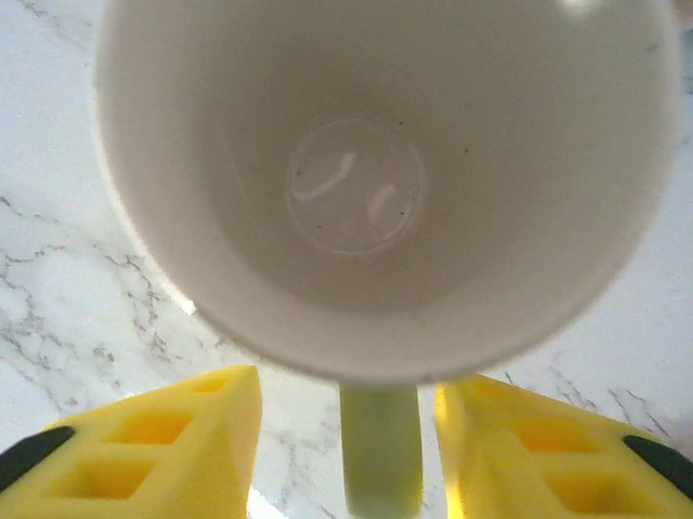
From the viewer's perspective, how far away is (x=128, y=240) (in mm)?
158

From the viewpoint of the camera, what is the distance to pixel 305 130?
0.435ft

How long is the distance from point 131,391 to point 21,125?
0.108m

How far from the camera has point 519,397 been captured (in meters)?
0.076

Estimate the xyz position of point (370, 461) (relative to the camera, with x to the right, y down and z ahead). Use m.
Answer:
(0.005, 0.040, 0.083)

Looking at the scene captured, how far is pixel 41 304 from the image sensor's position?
158 mm

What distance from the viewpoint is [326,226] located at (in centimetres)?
14.2

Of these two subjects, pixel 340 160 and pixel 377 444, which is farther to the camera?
pixel 340 160

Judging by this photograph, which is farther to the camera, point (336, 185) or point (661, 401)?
point (661, 401)

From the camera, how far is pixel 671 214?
0.542ft

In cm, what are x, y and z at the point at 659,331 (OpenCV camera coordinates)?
(12.5, 2.9, 16.6)

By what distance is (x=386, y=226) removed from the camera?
0.460 ft

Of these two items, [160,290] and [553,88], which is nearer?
[553,88]

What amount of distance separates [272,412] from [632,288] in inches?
5.87

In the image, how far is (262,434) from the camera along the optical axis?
16.2cm

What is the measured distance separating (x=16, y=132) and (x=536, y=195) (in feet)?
0.588
